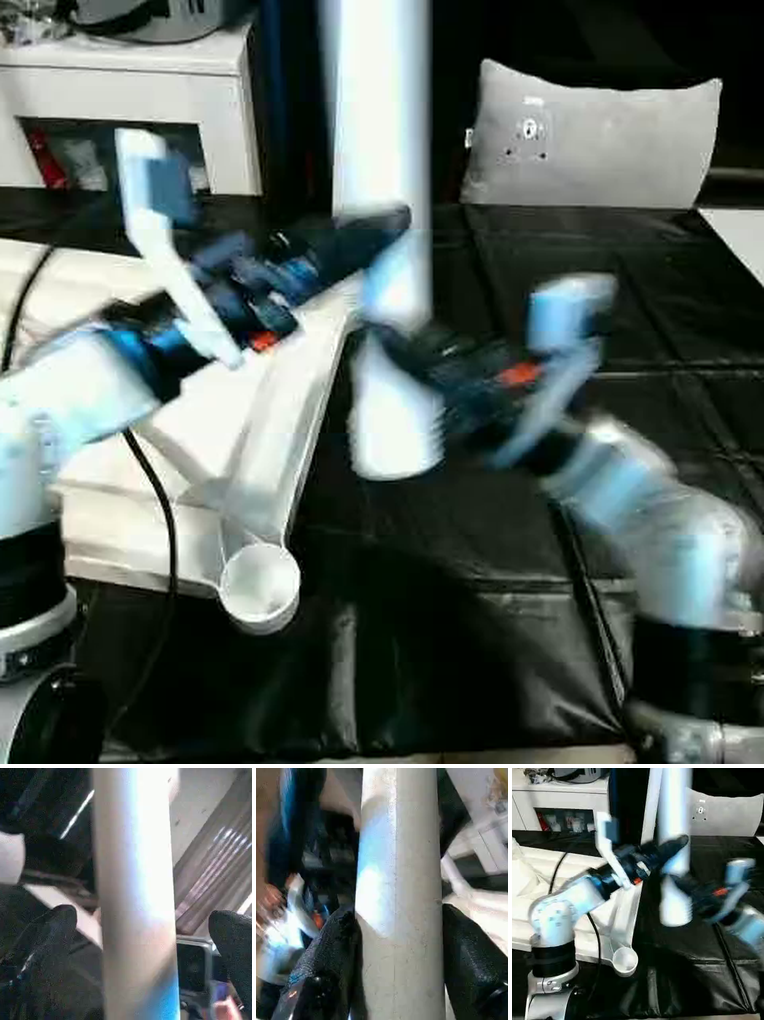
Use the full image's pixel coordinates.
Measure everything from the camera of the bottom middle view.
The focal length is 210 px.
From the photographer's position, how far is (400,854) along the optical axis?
0.286 feet

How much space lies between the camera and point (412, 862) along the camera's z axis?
8.6 cm

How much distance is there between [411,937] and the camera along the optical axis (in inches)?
3.08

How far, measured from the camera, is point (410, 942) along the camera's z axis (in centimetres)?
7.8

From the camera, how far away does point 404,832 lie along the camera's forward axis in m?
0.090

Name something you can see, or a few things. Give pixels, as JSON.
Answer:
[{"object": "tube", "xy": [399, 873]}]

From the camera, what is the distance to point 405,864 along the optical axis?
86 mm

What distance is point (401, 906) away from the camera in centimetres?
8.1

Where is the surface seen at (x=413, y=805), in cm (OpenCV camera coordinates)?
(1.4, -4.0, 9.4)

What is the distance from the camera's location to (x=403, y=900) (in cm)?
8.1
